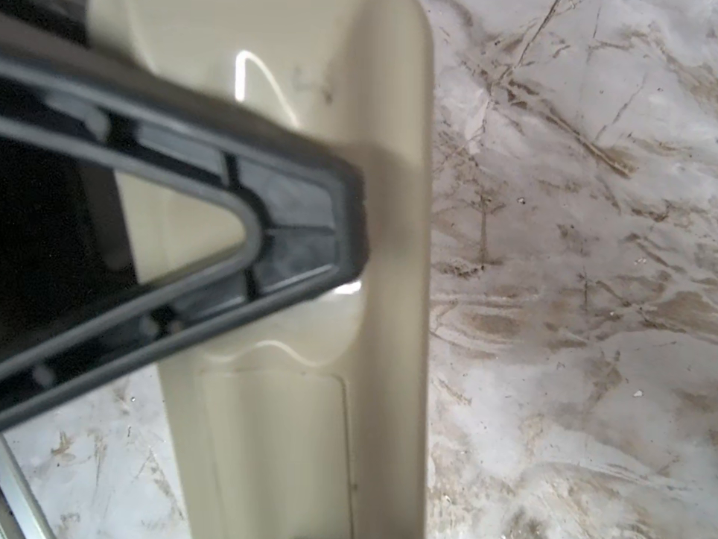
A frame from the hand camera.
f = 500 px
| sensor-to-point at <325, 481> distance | 8.8 cm |
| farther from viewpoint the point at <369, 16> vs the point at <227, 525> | the point at <227, 525> |
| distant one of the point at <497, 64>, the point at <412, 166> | the point at <497, 64> |
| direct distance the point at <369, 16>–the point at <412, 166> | 1.9 cm |
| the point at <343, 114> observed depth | 6.9 cm |
